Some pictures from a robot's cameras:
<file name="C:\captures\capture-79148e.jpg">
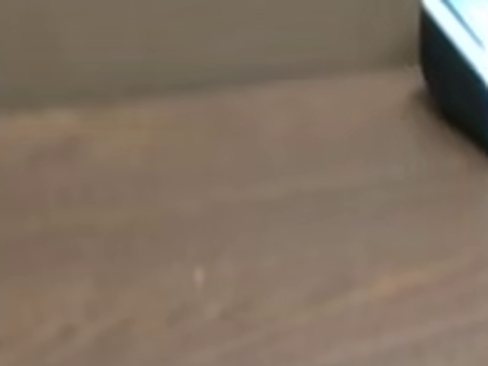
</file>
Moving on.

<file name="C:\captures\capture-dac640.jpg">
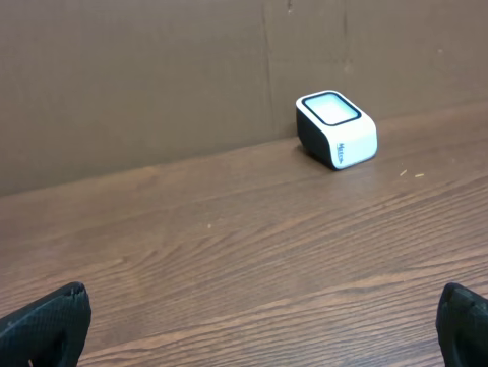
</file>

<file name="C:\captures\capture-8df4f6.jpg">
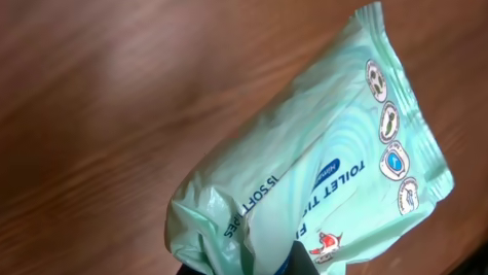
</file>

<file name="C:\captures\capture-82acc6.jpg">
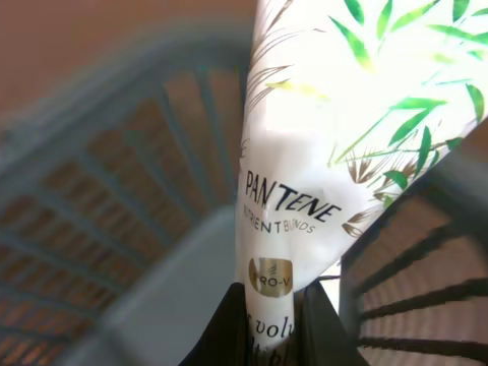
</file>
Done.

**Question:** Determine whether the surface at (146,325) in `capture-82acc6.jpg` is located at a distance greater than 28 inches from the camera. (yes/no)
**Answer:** No

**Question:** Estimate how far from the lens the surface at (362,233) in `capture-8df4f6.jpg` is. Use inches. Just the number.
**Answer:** 4.4

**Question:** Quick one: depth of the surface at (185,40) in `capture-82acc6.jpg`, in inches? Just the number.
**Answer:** 10.0

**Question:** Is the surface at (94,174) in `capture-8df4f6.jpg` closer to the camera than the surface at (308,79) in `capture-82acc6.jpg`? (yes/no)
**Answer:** No

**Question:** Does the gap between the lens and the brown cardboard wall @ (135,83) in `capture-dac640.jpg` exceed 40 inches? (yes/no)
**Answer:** No

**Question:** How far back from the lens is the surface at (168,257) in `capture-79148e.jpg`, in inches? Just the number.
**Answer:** 18.4

